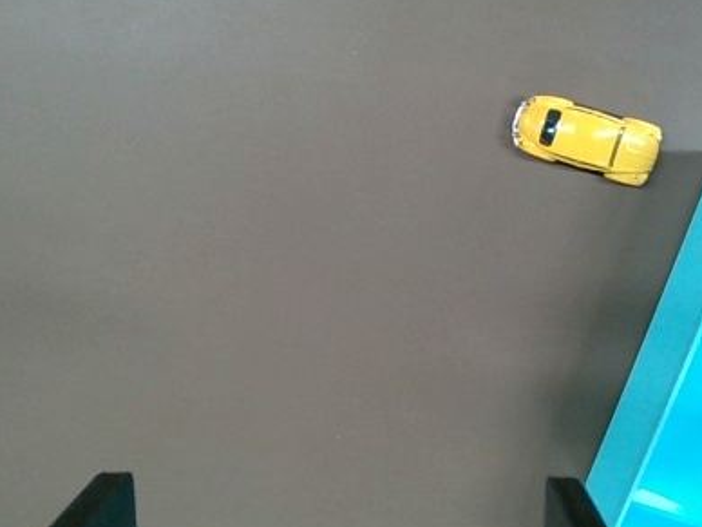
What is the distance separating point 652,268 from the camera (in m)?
0.538

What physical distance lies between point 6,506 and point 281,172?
387 millimetres

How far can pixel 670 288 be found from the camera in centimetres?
52.1

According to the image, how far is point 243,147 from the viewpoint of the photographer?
550 millimetres

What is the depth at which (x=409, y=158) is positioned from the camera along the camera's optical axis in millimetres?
540

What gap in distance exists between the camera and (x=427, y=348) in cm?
57.0

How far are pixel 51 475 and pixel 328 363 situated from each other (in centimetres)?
26.6

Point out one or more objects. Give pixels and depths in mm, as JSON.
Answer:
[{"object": "car", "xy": [585, 140], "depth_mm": 494}]

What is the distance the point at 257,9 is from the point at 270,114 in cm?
7.9

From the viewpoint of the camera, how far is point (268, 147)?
0.548 metres

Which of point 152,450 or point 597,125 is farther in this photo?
point 152,450

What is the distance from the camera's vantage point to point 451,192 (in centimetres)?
54.2

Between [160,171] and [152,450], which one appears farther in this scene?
[152,450]

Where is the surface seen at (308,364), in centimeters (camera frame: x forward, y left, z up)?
(58.3, 3.4, -8.3)

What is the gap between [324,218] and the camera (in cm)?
55.6

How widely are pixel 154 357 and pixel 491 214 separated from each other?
0.985ft

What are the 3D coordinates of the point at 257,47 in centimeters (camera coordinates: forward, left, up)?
(53.3, 7.1, 16.4)

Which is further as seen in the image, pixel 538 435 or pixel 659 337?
pixel 538 435
